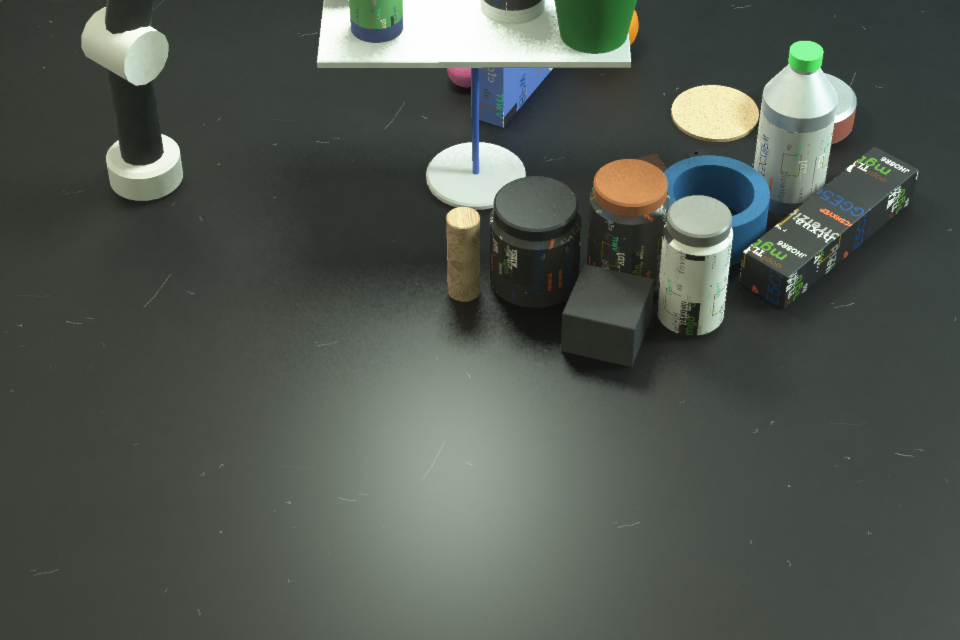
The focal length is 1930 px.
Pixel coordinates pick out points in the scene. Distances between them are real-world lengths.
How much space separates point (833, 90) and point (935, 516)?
0.425 meters

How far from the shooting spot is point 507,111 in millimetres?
1932

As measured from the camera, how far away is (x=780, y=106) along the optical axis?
1.764 m

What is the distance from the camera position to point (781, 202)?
183.1 cm

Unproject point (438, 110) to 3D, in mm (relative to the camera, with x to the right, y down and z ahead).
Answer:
(-42, -212, 1958)

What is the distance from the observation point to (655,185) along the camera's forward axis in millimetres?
1685

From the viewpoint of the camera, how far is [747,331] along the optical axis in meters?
1.728

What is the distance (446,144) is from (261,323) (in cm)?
30.1

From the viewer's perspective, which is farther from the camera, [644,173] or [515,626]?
[644,173]

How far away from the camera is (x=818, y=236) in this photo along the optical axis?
175.8 cm

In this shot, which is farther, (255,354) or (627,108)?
(627,108)

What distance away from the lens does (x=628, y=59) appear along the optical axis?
1.698m

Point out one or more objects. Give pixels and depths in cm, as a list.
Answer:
- cylinder [463,253]: 171.5 cm
- bottle [796,129]: 176.8 cm

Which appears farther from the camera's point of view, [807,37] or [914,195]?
[807,37]

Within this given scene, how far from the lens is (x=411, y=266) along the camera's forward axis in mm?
1791

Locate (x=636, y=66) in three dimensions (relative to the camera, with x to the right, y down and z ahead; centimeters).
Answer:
(16.3, -26.3, 200.9)

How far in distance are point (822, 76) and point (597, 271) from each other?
10.93 inches

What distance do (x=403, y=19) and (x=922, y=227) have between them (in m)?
0.527
